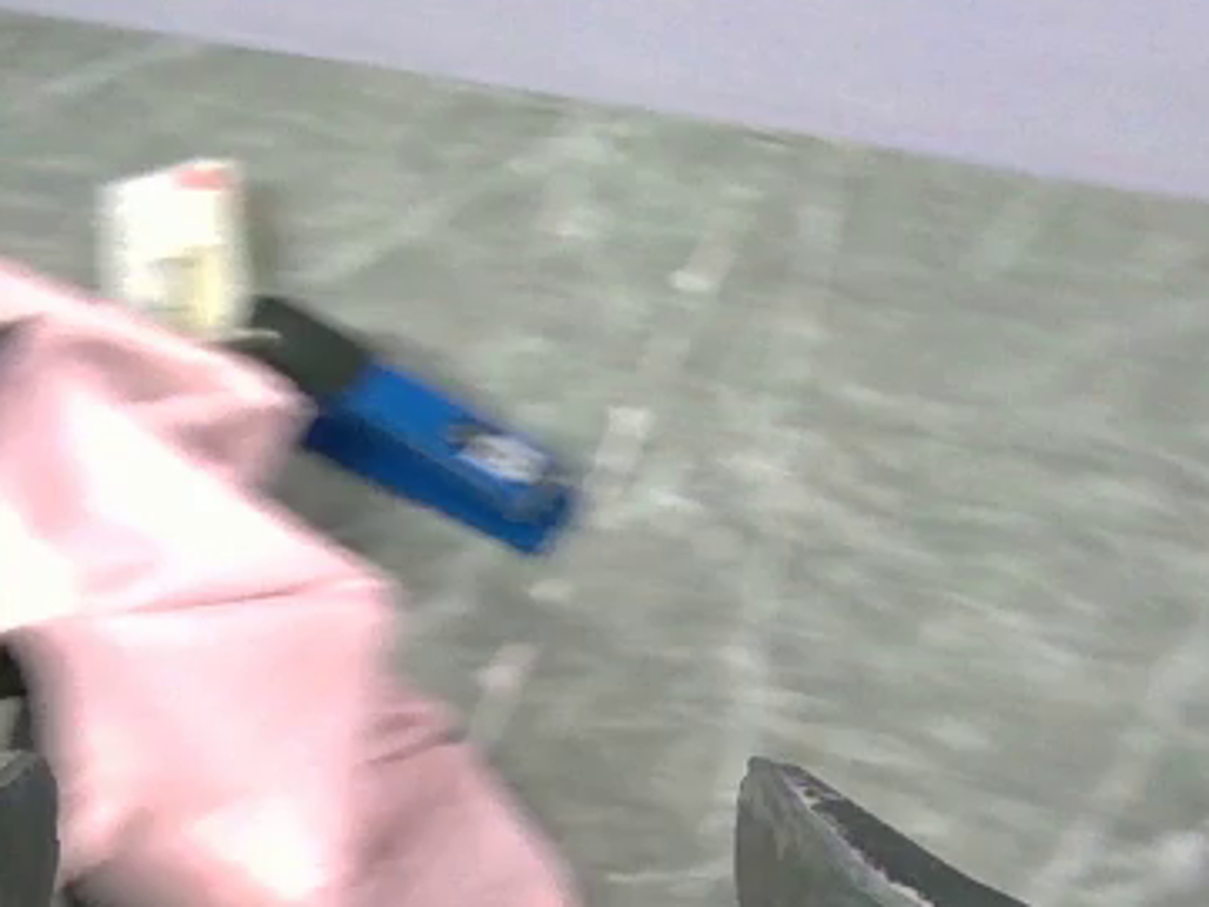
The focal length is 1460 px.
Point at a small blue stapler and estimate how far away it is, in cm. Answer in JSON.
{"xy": [396, 433], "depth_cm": 55.2}
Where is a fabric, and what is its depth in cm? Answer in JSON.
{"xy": [299, 838], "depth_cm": 42.2}
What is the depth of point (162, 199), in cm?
65.5
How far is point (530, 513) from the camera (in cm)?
55.0
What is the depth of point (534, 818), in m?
0.51
